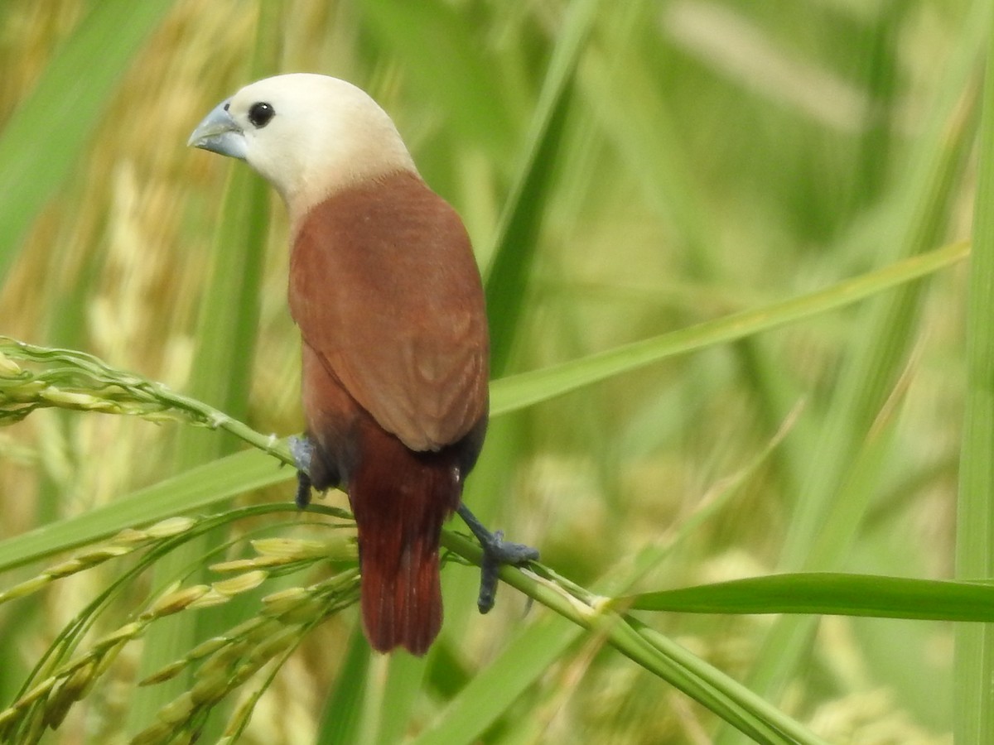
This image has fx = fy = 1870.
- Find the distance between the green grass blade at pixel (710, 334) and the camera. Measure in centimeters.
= 32
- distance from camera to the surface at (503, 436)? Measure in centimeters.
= 36
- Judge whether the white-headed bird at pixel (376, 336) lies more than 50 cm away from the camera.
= No
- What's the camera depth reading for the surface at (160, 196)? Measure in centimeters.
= 41
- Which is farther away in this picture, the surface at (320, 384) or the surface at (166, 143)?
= surface at (166, 143)
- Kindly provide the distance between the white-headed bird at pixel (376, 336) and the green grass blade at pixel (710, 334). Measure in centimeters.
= 6
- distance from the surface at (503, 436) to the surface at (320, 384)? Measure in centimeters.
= 4
